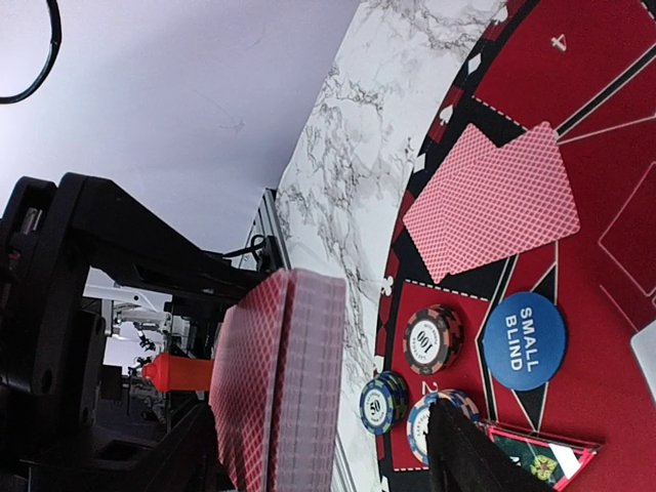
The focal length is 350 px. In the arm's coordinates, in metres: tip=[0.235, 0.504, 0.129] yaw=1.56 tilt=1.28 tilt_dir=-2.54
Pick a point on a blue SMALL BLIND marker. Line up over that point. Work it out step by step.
Blue SMALL BLIND marker: at (525, 338)
Going straight down, the gripper lands at: (323, 422)
Error right in the picture ≈ 0.005 m
Error up in the picture ≈ 0.027 m
Picture right, in the arm's axes = (cos(yaw), sin(yaw)) = (cos(1.56), sin(1.56)) = (0.011, 1.000)
Picture up, in the arm's axes = (-sin(yaw), cos(yaw)) = (-1.000, 0.011)
Move = error right × picture right + error up × picture up = 0.005 × (0.011, 1.000) + 0.027 × (-1.000, 0.011) = (-0.027, 0.005) m
Goal = tip + move = (0.235, 0.504) + (-0.027, 0.005) = (0.208, 0.509) m
Distance to move = √((-0.027)² + 0.005²) = 0.027 m
Lined up before the move (within 0.02 m)? 0.027 ≥ 0.02, so no
